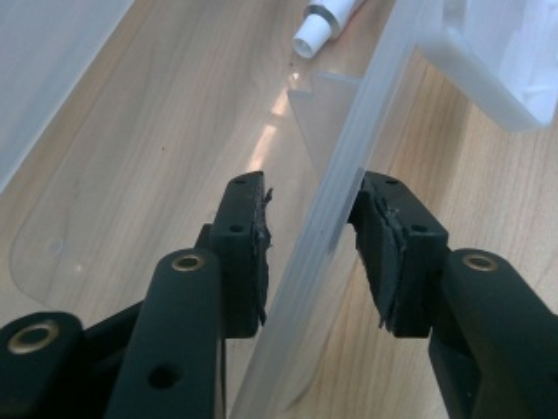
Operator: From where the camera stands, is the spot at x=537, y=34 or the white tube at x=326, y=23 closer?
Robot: the spot at x=537, y=34
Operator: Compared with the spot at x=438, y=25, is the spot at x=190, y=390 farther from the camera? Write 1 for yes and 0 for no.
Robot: 0
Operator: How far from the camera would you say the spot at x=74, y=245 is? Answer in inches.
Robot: 7.8 inches
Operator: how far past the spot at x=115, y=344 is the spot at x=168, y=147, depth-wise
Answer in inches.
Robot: 5.4 inches
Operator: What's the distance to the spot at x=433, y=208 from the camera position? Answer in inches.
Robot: 6.4 inches
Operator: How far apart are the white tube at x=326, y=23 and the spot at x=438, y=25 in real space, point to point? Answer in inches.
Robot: 4.2 inches
